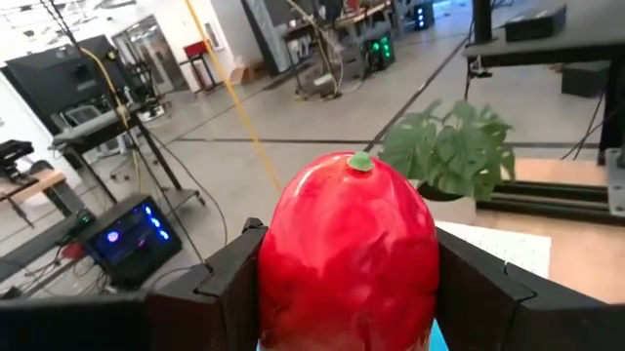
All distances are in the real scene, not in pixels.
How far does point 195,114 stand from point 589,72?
18.212 ft

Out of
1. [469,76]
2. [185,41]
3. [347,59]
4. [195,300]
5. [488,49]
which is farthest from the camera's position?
[185,41]

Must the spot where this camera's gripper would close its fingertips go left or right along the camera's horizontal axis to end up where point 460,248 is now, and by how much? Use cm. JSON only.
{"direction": "right", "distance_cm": 2.9}

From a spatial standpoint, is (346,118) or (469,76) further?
(346,118)

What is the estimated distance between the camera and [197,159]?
398.3 centimetres

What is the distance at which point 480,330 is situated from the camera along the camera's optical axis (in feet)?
0.23

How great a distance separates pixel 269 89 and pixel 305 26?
1.48 m

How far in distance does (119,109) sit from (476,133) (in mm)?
2428

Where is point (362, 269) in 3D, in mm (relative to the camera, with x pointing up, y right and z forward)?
(-21, 11, 74)

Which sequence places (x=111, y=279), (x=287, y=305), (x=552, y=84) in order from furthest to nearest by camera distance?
1. (x=552, y=84)
2. (x=111, y=279)
3. (x=287, y=305)

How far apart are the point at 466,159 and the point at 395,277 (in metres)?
0.37

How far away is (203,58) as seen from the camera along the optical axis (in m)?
6.34

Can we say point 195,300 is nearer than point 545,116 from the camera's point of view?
Yes

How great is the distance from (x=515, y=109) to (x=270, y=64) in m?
4.16

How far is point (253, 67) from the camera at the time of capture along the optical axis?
19.889ft

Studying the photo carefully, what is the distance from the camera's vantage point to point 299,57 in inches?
202.20

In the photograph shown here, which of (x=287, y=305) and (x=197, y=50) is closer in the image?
(x=287, y=305)

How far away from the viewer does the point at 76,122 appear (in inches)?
94.66

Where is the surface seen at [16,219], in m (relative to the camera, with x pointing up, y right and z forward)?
(-0.290, -2.100, 2.198)

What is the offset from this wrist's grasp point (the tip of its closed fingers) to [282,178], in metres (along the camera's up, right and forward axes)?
(0.017, -0.292, 2.662)

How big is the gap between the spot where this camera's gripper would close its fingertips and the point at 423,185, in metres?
0.48

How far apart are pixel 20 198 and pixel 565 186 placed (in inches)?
100.19

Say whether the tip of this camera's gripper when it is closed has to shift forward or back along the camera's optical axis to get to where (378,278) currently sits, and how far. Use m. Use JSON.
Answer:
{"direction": "back", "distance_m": 0.034}

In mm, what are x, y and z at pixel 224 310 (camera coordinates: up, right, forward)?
(-26, -18, 61)

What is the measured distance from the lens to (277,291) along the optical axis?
78mm

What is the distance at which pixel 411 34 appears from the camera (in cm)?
554.2

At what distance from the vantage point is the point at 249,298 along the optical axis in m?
0.08
